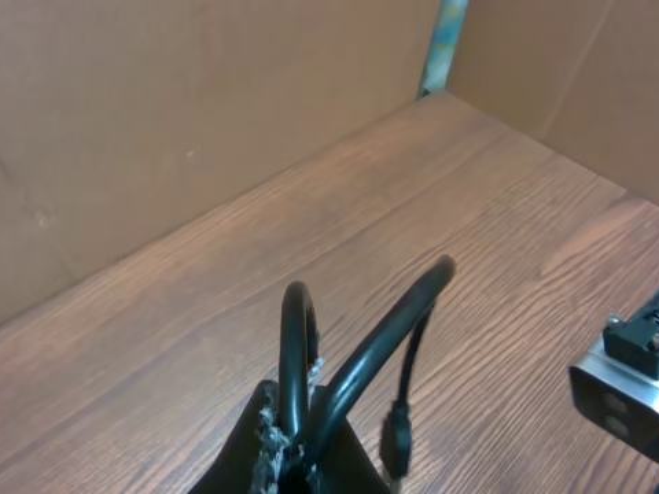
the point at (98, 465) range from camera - 42.6 cm
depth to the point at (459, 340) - 53.9 cm
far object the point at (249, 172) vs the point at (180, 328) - The point at (249, 172)
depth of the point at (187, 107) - 51.9 cm
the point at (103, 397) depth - 46.9 cm
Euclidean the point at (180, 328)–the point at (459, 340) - 33.4 cm
